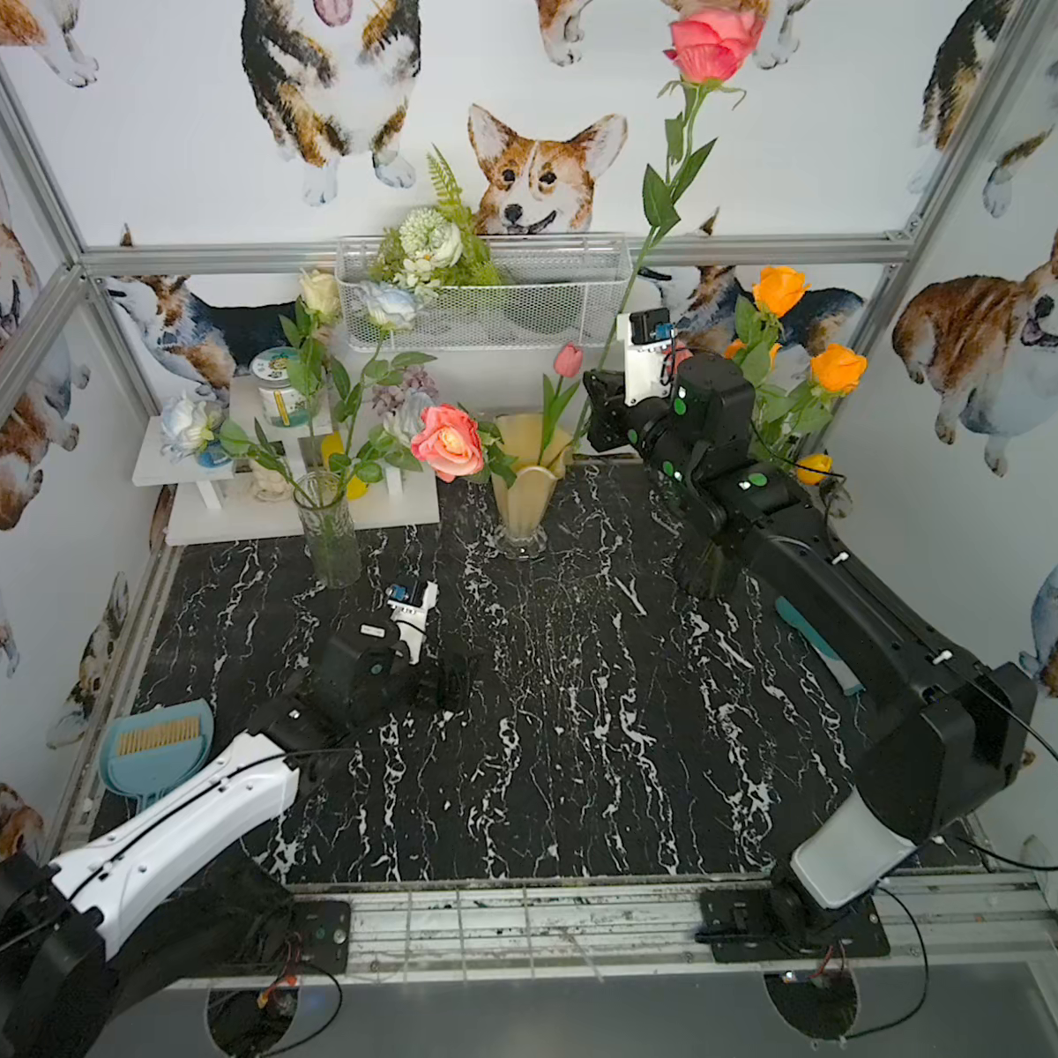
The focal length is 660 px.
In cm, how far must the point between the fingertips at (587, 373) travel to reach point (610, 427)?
10.4
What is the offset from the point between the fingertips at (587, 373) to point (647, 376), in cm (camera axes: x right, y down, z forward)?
4.3, 2.5, -9.7
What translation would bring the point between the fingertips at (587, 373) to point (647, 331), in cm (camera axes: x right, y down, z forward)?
3.3, -1.0, -13.2
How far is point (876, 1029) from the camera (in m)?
0.71
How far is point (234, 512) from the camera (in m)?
1.17
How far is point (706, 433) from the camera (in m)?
0.58
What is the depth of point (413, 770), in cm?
87.9
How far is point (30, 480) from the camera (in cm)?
83.7
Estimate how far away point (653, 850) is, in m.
0.82
